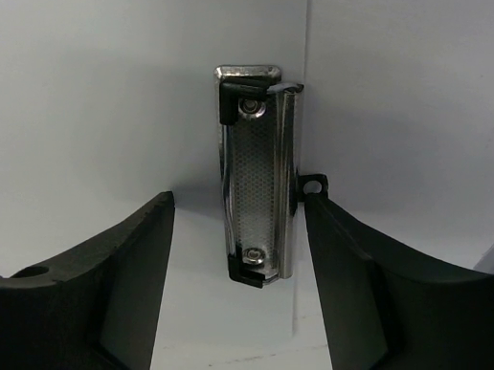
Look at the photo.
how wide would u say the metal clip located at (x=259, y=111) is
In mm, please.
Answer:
Around 28 millimeters across.
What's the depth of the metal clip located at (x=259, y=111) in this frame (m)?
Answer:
About 0.126 meters from the camera.
